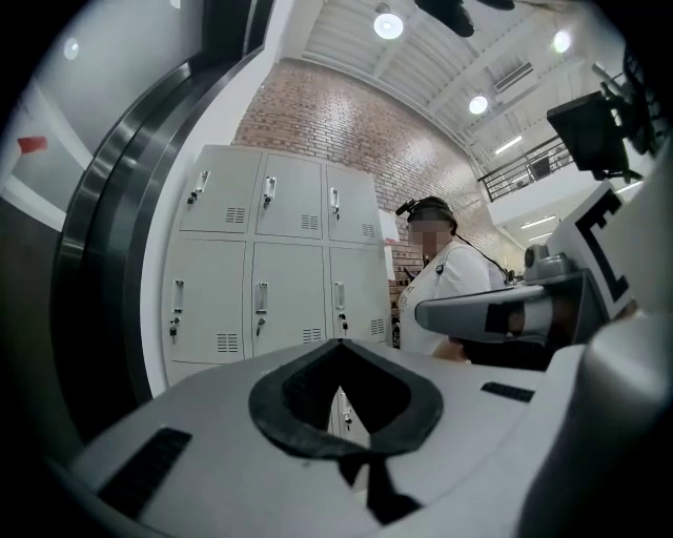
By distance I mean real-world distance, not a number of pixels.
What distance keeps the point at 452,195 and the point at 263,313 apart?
3030mm

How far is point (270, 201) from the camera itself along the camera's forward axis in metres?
0.574

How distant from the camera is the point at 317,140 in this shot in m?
1.243

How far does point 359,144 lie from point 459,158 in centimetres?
366.1

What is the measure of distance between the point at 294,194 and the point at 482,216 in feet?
13.207

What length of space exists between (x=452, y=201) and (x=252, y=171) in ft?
9.055

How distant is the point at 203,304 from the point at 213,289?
60 mm

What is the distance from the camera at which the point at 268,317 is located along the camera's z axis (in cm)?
49.4

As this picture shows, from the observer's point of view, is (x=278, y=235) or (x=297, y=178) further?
(x=297, y=178)

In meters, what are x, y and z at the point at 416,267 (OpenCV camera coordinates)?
(0.751, 0.005, 1.409)

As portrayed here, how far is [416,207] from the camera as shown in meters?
0.666

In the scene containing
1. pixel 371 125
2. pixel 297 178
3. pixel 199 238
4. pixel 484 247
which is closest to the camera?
pixel 199 238

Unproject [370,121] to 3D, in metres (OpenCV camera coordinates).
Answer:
(0.456, -2.008, 1.703)

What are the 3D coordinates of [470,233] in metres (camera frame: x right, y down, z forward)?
(2.216, -0.553, 2.162)

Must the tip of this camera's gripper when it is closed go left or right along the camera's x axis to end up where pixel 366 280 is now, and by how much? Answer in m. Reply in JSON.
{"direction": "right", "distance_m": 0.117}

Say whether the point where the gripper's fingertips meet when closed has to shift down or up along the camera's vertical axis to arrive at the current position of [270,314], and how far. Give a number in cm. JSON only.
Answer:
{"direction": "down", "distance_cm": 10.8}

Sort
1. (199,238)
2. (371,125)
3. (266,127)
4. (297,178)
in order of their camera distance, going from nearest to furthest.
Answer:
(199,238)
(297,178)
(266,127)
(371,125)

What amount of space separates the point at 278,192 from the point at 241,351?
60.5 centimetres

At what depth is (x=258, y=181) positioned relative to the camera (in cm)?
56.6

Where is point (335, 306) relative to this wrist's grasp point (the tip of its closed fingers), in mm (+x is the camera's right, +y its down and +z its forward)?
(-14, 98, 486)

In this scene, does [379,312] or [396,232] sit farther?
[396,232]

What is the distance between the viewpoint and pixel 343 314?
0.587 meters

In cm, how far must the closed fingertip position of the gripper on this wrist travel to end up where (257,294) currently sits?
47.6

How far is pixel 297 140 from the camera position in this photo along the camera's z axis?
3.780 feet

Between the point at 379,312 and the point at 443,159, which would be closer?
the point at 379,312

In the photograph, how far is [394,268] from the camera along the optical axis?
1290 mm

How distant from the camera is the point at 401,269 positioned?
1.317m
